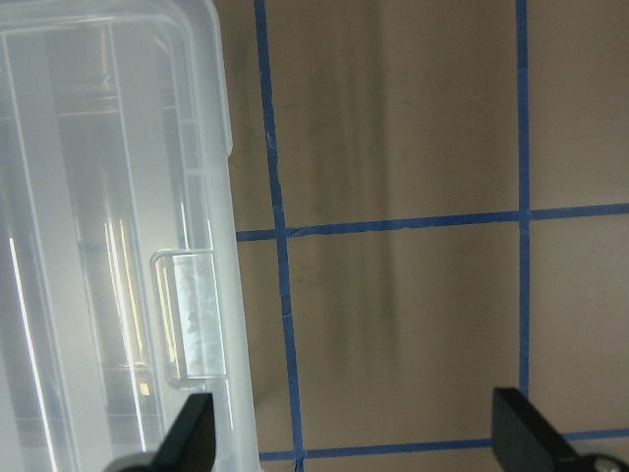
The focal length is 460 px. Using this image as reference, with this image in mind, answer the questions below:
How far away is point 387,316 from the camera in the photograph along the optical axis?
0.46m

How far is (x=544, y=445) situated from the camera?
0.365ft

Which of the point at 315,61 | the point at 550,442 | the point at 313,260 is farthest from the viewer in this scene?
the point at 313,260

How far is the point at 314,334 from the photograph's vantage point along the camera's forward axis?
46.5 centimetres

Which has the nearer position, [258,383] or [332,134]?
[332,134]

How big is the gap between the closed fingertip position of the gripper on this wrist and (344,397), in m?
0.34

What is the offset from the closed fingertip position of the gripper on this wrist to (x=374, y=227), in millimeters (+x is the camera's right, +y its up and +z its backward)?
(45, 66, -287)

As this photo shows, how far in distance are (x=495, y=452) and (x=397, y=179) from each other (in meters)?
0.32

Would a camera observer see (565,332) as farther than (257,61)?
Yes

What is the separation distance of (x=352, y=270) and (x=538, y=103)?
0.771 ft

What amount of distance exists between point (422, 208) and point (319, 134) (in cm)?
12.2

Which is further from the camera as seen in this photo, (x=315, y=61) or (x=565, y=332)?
(x=565, y=332)

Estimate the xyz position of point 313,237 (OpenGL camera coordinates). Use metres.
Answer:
(-0.004, -0.001, -0.449)

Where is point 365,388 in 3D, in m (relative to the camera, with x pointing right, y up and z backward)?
(0.050, -0.158, -0.474)

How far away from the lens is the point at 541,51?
16.49 inches

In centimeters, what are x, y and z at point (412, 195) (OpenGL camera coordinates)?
(9.2, 3.9, -44.1)

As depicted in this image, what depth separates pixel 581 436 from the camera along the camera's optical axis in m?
0.48

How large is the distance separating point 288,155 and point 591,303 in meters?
0.34

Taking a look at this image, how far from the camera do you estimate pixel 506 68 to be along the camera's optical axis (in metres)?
0.42

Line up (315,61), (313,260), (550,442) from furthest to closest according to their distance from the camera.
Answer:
1. (313,260)
2. (315,61)
3. (550,442)

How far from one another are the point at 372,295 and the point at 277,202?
5.23 inches

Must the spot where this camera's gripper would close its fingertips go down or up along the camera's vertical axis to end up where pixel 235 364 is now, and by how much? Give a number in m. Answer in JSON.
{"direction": "down", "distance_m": 0.022}

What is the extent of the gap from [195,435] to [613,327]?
0.47 m

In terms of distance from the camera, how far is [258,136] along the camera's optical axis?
17.06 inches

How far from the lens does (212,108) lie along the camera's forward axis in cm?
25.4

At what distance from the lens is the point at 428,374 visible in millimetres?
470

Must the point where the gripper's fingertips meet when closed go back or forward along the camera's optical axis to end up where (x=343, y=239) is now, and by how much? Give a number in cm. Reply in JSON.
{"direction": "forward", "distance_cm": 28.9}
